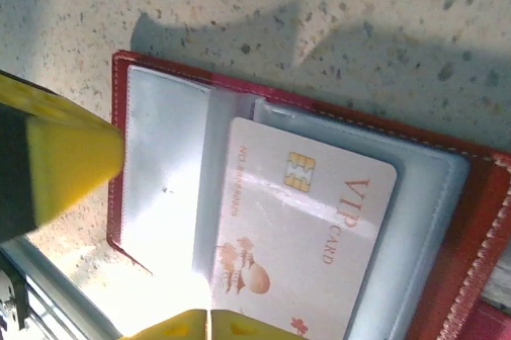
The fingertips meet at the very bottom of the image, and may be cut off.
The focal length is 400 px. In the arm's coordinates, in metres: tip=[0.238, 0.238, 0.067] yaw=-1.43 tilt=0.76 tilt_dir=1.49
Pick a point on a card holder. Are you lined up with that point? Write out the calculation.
Card holder: at (490, 203)
Going straight down, the gripper lands at: (314, 253)
Offset right in the image ~ 0.042 m
Offset up in the image ~ 0.026 m
Image right, in the arm's axes = (cos(yaw), sin(yaw)) = (cos(-1.43), sin(-1.43)) = (0.140, -0.990)
Image up, in the arm's axes = (-sin(yaw), cos(yaw)) = (0.990, 0.140)
Move = offset right * image right + offset up * image up = 0.042 * (0.140, -0.990) + 0.026 * (0.990, 0.140) = (0.032, -0.038) m
Target = tip + move = (0.238, 0.238) + (0.032, -0.038) = (0.270, 0.200) m
Distance to move = sqrt(0.032**2 + (-0.038)**2) = 0.050 m
Lined up (within 0.02 m)? 0.050 >= 0.02, so no
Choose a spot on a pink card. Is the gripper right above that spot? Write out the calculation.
Pink card: at (306, 200)
Going straight down, the gripper lands at: (314, 253)
Offset right in the image ~ -0.005 m
Offset up in the image ~ 0.017 m
Image right, in the arm's axes = (cos(yaw), sin(yaw)) = (cos(-1.43), sin(-1.43)) = (0.140, -0.990)
Image up, in the arm's axes = (-sin(yaw), cos(yaw)) = (0.990, 0.140)
Move = offset right * image right + offset up * image up = -0.005 * (0.140, -0.990) + 0.017 * (0.990, 0.140) = (0.016, 0.007) m
Target = tip + move = (0.238, 0.238) + (0.016, 0.007) = (0.254, 0.245) m
Distance to move = sqrt(0.016**2 + 0.007**2) = 0.017 m
Lined up (within 0.02 m)? 0.017 < 0.02, so yes
